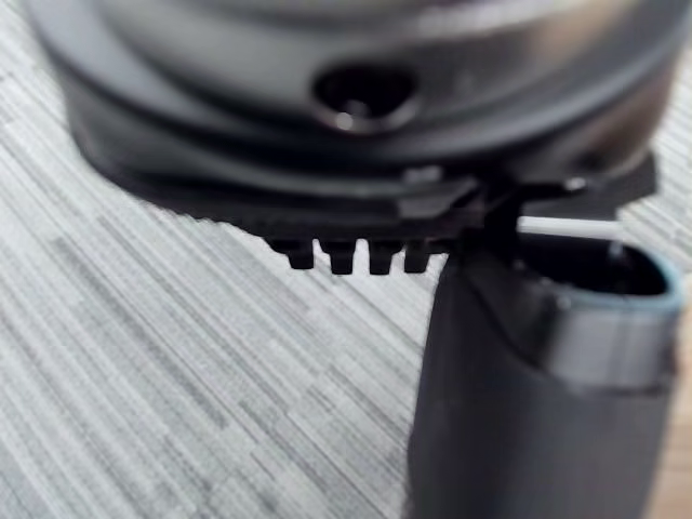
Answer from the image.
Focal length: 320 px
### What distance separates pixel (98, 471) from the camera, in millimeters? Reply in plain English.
The camera is separated from pixel (98, 471) by 395 mm.

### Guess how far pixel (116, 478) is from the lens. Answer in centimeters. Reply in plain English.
From the viewpoint of this photo, pixel (116, 478) is 39.6 cm away.

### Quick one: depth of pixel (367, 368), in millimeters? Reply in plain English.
From the viewpoint of this photo, pixel (367, 368) is 531 mm away.

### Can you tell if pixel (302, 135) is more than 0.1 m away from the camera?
no

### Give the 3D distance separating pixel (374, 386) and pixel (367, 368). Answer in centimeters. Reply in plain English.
The distance separating pixel (374, 386) and pixel (367, 368) is roughly 3.1 cm.

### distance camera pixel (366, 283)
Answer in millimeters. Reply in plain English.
The z-distance from the camera to pixel (366, 283) is 602 mm.

